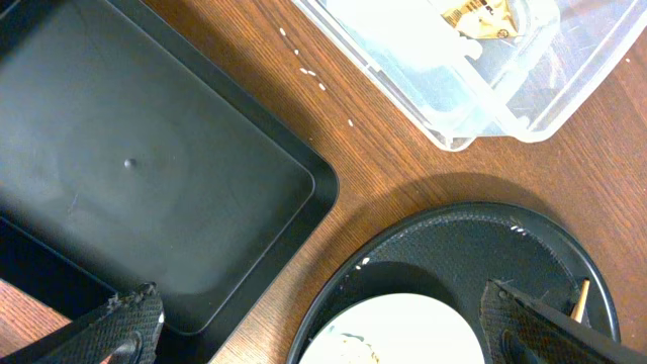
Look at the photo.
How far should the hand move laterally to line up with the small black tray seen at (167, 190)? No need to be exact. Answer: 0.12 metres left
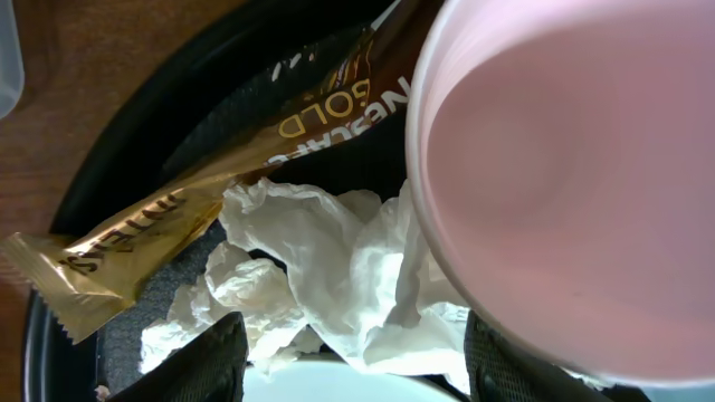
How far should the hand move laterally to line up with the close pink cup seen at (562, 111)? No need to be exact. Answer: 0.07 metres right
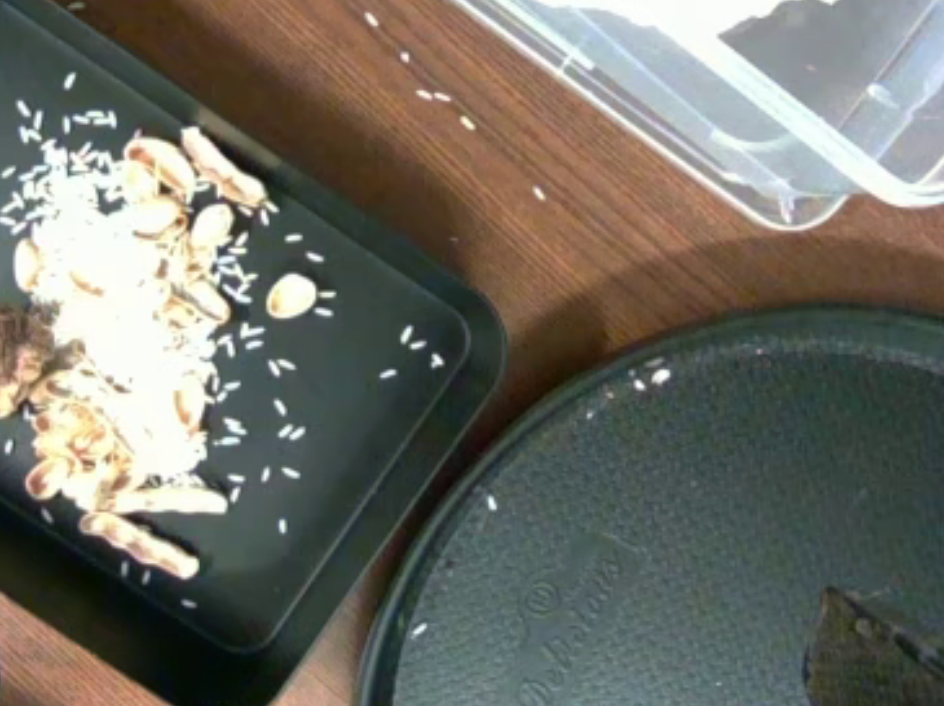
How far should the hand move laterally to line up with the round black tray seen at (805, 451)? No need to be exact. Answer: 0.16 metres right
